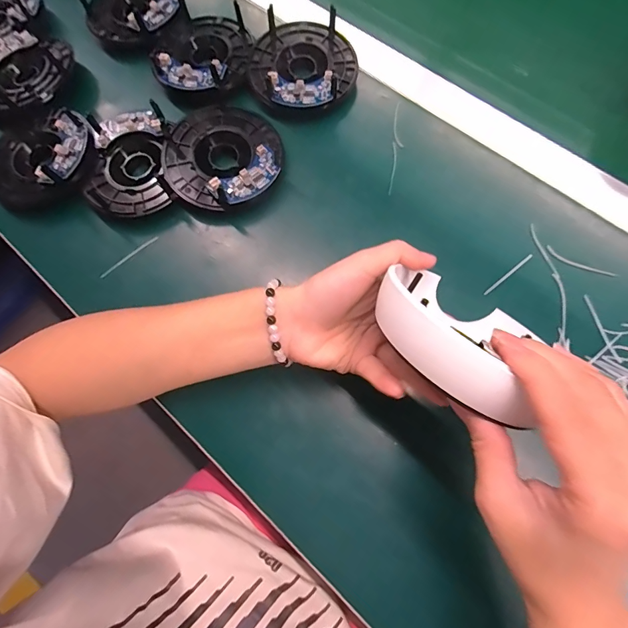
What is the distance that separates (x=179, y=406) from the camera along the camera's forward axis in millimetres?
277

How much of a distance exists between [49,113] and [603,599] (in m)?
0.512

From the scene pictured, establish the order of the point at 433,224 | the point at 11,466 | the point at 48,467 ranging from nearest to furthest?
the point at 11,466 → the point at 48,467 → the point at 433,224

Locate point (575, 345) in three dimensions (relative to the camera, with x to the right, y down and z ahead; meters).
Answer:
(0.193, 0.023, 0.283)

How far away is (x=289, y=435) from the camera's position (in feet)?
0.900

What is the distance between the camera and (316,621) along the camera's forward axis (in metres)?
0.343

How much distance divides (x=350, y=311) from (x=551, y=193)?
0.225m

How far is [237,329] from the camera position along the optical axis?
239 mm

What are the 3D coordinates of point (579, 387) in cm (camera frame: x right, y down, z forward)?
(10.4, 2.9, 14.9)

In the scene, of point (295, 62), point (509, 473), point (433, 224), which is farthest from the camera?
point (295, 62)

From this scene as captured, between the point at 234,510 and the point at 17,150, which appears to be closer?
the point at 17,150

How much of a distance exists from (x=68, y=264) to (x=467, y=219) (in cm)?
34.9

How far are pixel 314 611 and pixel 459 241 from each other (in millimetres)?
350

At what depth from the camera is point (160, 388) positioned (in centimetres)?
26.7

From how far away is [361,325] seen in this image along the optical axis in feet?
0.832

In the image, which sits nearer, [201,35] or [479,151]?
[479,151]

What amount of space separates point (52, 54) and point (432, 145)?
0.380m

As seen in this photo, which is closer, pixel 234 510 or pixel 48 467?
pixel 48 467

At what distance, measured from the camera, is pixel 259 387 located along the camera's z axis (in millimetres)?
284

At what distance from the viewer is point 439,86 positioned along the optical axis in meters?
0.444

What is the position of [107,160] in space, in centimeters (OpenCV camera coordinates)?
(-18.5, -13.7, 34.1)

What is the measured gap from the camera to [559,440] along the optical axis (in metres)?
0.143

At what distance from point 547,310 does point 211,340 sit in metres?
0.250
